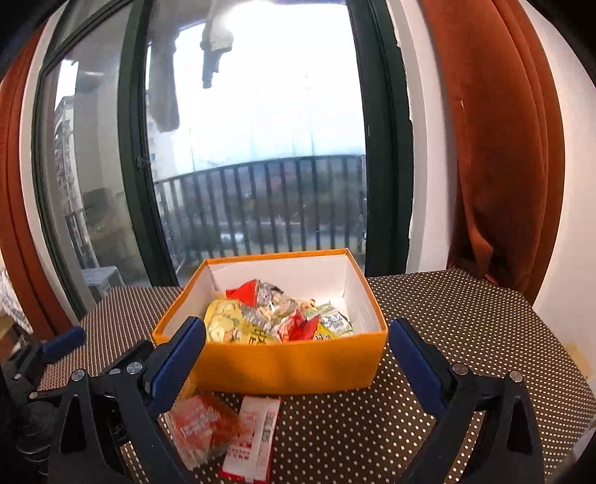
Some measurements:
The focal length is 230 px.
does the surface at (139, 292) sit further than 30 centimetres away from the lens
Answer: yep
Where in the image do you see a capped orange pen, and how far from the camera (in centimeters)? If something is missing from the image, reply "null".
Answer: null
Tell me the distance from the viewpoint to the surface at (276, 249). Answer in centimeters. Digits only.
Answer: 75.4
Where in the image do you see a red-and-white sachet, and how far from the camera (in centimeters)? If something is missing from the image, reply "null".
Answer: (253, 435), 21.7 centimetres
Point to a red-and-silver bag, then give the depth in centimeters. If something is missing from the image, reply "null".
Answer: (268, 297), 32.8 centimetres
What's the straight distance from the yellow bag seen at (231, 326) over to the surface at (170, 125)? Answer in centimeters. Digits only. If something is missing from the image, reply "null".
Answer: 66.0
